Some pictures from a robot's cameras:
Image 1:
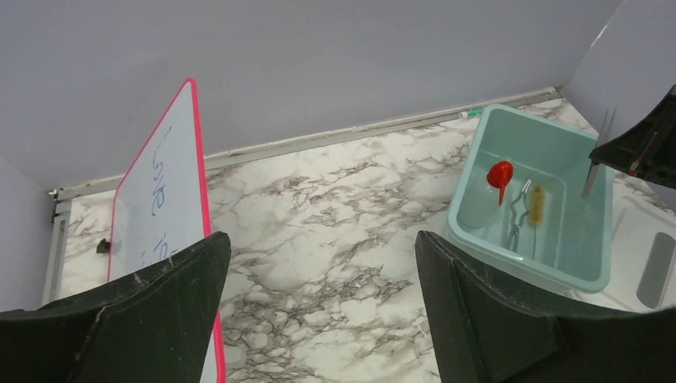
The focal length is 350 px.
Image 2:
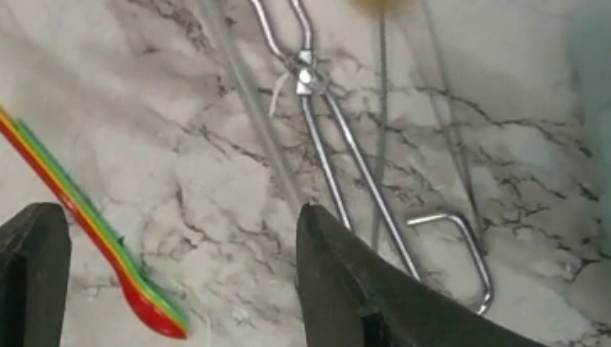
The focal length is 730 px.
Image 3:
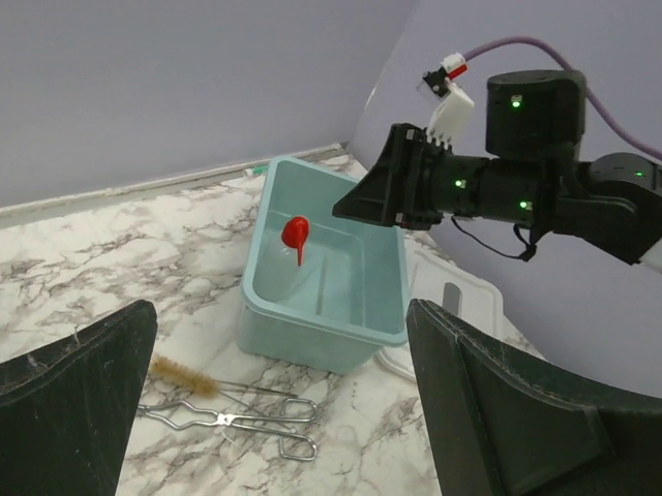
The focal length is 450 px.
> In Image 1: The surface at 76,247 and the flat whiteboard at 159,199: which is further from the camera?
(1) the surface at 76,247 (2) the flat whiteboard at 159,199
1
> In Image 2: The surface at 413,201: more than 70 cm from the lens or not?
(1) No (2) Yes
1
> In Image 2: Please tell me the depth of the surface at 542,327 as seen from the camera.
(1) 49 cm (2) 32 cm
2
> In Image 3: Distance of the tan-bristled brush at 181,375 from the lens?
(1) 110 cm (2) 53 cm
2
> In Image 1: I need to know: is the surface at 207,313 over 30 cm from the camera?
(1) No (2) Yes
1
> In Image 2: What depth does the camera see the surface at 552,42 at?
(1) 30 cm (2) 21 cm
1
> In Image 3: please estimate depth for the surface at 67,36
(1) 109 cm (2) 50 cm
2
